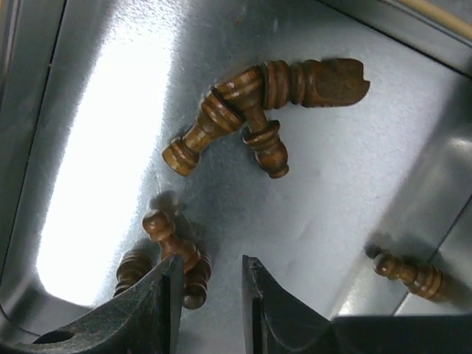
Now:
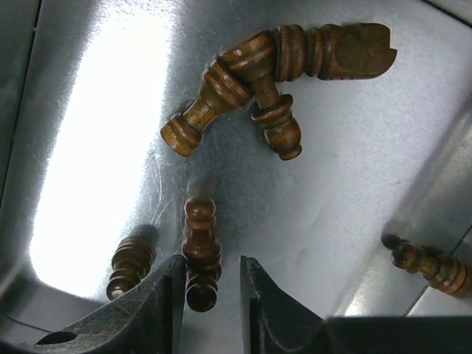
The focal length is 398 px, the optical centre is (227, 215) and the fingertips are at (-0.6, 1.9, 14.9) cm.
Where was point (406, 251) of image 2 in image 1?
[386, 259]
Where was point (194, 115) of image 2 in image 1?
[192, 139]
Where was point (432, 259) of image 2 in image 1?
[410, 267]
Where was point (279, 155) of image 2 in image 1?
[269, 173]
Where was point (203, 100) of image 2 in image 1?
[200, 126]
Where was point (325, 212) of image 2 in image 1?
[311, 225]
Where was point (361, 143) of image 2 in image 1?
[342, 162]
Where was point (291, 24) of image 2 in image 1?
[276, 60]
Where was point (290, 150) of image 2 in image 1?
[278, 169]
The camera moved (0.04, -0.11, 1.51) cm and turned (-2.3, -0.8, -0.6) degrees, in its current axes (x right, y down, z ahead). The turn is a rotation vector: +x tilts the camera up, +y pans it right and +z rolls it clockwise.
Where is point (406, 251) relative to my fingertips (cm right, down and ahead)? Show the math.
Match in image 1: (386, 259)
Lens distortion: small
Corrected for the turn = (386, 259) rotated by (2.3, 0.8, 0.6) degrees = (391, 245)
Parallax in x = 391 - 406 = -15 px
Pixels from centre = 391 - 227 = 164 px
Depth = (focal length × move right - pixels from centre × move ahead) / parallax = (398 × 0.04 - 164 × 1.51) / (-15) = (15.92 - 247.64) / (-15) = -231.72 / (-15) = 15.4 cm
Right of the camera = (x - centre x) × depth / focal length = (406 - 227) × 15.4 / 398 = 6.9 cm
Down from the camera = (y - centre y) × depth / focal length = (251 - 215) × 15.4 / 398 = 1.4 cm
From the fingertips = (right, down, depth) - fingertips = (6.9, 1.4, 15.4) - (-0.6, 1.9, 14.9) = (7.5, -0.5, 0.5) cm
Is that point where the fingertips would close? no
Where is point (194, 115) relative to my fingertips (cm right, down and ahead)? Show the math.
Match in image 1: (192, 139)
Lens distortion: small
Corrected for the turn = (192, 139) rotated by (2.3, 0.8, 0.6) degrees = (198, 122)
Parallax in y = 122 - 115 = 7 px, too small to triangulate
Depth by eye ≈ 13.2 cm
Right of the camera = (x - centre x) × depth / focal length = (194 - 227) × 13.2 / 398 = -1.1 cm
Down from the camera = (y - centre y) × depth / focal length = (115 - 215) × 13.2 / 398 = -3.3 cm
From the fingertips = (right, down, depth) - fingertips = (-1.1, -3.3, 13.2) - (-0.6, 1.9, 14.9) = (-0.5, -5.2, -1.7) cm
Is that point where the fingertips would close? no
